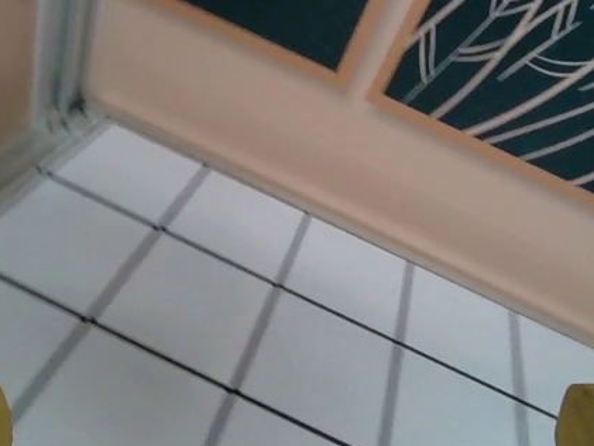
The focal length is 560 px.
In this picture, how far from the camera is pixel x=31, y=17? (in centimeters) 44.4
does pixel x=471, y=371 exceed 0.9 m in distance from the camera No.
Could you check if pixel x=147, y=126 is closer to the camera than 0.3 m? No.
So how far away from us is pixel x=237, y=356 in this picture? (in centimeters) 36.3
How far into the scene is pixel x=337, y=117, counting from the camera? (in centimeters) 48.7
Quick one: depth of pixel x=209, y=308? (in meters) 0.383
